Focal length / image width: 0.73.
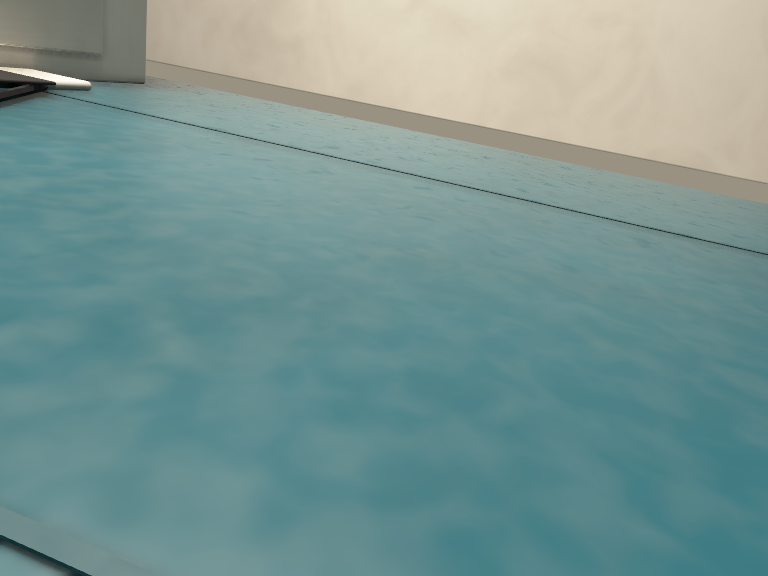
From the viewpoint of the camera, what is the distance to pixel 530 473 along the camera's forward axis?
11.95 inches

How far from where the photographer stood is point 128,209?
24.20 inches

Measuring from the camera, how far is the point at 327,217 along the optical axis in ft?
2.387

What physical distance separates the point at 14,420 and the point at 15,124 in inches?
33.95

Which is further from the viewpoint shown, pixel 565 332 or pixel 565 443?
pixel 565 332

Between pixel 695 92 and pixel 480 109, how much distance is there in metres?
1.004

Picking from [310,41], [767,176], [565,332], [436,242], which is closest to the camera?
[565,332]

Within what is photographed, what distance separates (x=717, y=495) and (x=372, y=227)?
1.609ft

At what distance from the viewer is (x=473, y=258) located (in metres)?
0.667

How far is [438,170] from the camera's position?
1279mm

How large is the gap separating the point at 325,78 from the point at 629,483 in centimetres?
316.4

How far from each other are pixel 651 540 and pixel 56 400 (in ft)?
0.994

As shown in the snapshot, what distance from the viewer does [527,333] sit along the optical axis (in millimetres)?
483

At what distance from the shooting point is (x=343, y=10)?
3.034m

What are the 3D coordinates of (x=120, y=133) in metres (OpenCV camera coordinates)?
(-0.476, -0.279, 1.029)

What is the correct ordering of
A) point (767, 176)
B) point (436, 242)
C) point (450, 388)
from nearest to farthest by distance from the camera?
point (450, 388) → point (436, 242) → point (767, 176)

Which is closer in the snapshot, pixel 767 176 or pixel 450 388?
pixel 450 388

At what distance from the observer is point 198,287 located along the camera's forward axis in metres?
0.455

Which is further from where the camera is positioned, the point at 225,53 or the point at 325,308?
the point at 225,53

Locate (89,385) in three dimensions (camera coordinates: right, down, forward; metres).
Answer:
(-0.160, 0.053, 0.309)

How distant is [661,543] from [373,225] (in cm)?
52.2

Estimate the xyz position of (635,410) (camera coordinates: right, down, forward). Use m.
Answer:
(0.172, 0.084, 0.389)

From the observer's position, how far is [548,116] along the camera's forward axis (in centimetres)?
288.7
